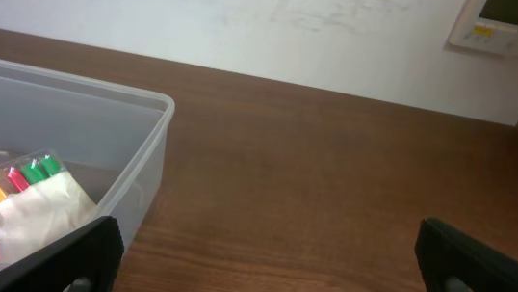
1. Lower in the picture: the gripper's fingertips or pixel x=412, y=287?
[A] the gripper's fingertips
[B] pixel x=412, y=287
B
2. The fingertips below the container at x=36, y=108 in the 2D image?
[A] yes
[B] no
A
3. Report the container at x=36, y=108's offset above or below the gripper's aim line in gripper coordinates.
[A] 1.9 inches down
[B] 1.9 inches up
A
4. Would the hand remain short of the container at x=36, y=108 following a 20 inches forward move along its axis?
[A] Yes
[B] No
B
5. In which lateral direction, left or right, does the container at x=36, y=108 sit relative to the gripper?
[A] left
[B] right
A
